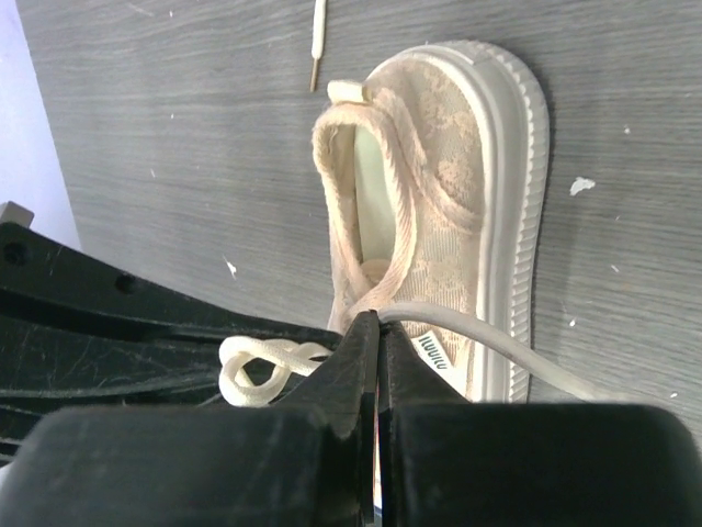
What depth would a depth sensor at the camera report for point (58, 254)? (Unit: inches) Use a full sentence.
The picture puts point (58, 254) at a depth of 6.3 inches.
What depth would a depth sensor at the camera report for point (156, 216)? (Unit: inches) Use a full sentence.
The picture puts point (156, 216) at a depth of 17.7 inches.
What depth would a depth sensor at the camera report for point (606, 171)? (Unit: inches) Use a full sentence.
The picture puts point (606, 171) at a depth of 7.2 inches.
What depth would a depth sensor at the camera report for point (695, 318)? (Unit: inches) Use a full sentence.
The picture puts point (695, 318) at a depth of 6.9 inches.
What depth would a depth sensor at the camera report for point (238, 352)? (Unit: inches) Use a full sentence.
The picture puts point (238, 352) at a depth of 6.4 inches.
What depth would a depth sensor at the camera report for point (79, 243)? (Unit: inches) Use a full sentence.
The picture puts point (79, 243) at a depth of 25.6 inches.
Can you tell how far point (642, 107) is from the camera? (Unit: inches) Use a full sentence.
From the lens, point (642, 107) is about 6.6 inches away.
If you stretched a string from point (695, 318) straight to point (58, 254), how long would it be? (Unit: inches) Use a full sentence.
The estimated distance from point (58, 254) to point (695, 318) is 9.1 inches.
